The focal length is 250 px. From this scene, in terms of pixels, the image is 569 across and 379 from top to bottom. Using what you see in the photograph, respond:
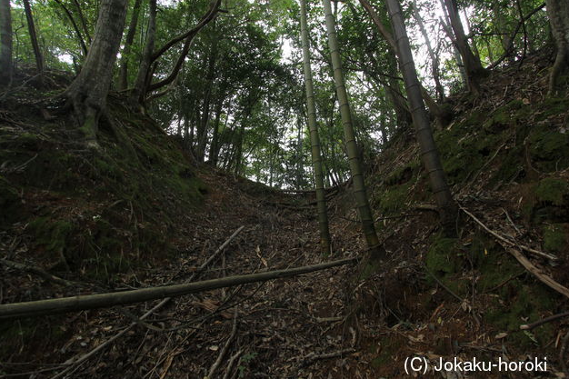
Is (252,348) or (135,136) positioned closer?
(252,348)

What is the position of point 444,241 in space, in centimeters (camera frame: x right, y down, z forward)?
(153, 50, 244)

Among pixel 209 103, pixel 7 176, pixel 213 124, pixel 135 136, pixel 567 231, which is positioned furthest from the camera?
pixel 213 124

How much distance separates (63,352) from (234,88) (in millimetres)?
10240

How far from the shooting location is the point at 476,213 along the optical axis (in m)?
2.38

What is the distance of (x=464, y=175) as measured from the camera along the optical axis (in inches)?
124

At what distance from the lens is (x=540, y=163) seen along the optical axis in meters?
2.36

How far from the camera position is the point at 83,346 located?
7.31 feet

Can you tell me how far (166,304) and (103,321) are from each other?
60 cm

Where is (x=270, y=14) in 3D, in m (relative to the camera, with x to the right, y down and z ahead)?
(-0.62, -7.70, 11.27)

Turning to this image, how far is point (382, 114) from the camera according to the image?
9.23 metres

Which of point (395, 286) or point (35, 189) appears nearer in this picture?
point (395, 286)

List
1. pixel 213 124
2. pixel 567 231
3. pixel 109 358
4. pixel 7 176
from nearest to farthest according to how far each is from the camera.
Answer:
pixel 567 231 → pixel 109 358 → pixel 7 176 → pixel 213 124

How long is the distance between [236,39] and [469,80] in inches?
328

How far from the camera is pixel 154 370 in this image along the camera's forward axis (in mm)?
2264

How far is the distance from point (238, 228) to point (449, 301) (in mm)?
4214

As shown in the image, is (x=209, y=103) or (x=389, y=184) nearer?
(x=389, y=184)

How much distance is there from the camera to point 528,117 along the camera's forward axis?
9.32 ft

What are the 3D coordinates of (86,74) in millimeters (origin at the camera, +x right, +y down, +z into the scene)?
(-3487, -2020, 4492)

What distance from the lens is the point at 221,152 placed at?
13.3 m

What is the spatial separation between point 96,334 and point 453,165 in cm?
445

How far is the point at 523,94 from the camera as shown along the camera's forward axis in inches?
132

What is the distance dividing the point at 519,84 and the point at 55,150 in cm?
657
